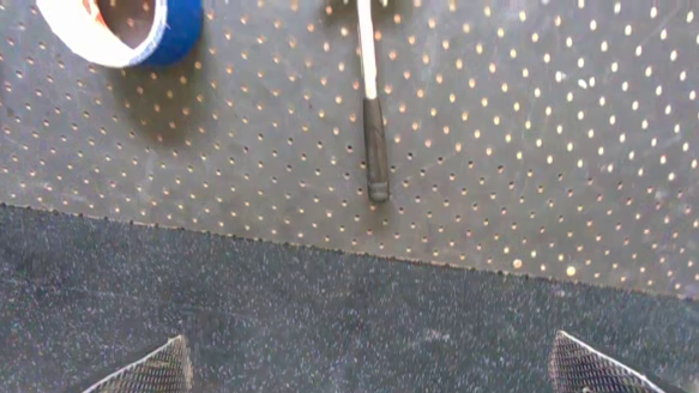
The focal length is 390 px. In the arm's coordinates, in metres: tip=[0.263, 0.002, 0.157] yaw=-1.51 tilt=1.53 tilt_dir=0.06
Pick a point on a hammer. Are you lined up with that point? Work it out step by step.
Hammer: pixel (372, 102)
Where the gripper would land if lowered vertically: below the image
Error right in the image ≈ -0.005 m
Error up in the image ≈ 0.246 m
Image right, in the arm's axes = (cos(yaw), sin(yaw)) = (cos(-1.51), sin(-1.51)) = (0.061, -0.998)
Image up, in the arm's axes = (-sin(yaw), cos(yaw)) = (0.998, 0.061)
Move = error right × image right + error up × image up = -0.005 × (0.061, -0.998) + 0.246 × (0.998, 0.061) = (0.245, 0.020) m
Goal = tip + move = (0.263, 0.002) + (0.245, 0.020) = (0.508, 0.022) m
Distance to move = √(0.245² + 0.020²) = 0.246 m
Lined up (within 0.02 m)? 0.246 ≥ 0.02, so no
